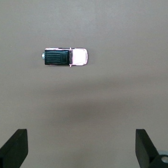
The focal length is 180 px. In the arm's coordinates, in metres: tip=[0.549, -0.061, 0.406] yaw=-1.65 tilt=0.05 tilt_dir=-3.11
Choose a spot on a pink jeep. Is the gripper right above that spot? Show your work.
Pink jeep: pixel (65, 57)
Going straight down, the gripper lands at: (89, 64)
Gap right in the image ~ -0.067 m
Gap up in the image ~ 0.029 m
Image right, in the arm's axes = (cos(yaw), sin(yaw)) = (cos(-1.65), sin(-1.65)) = (-0.079, -0.997)
Image up, in the arm's axes = (-sin(yaw), cos(yaw)) = (0.997, -0.079)
Move = gap right * image right + gap up * image up = -0.067 * (-0.079, -0.997) + 0.029 * (0.997, -0.079) = (0.034, 0.065) m
Goal = tip + move = (0.549, -0.061) + (0.034, 0.065) = (0.583, 0.004) m
Length of the move = sqrt(0.034**2 + 0.065**2) = 0.073 m
Lined up (within 0.02 m)? 0.073 >= 0.02, so no
